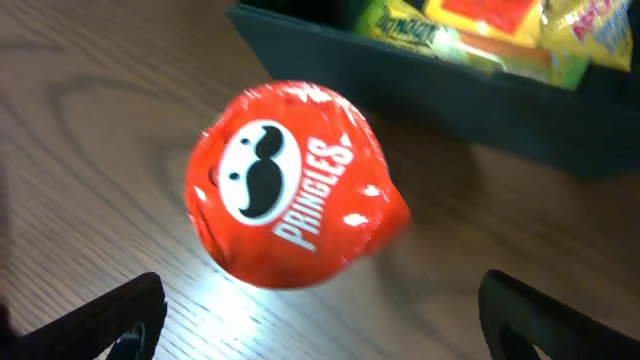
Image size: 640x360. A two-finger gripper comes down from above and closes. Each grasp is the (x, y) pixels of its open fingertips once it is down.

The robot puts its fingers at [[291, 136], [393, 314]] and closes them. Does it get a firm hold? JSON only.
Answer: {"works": false, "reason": "finger_hits_object"}

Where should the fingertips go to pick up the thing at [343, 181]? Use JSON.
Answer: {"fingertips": [[281, 304], [394, 135]]}

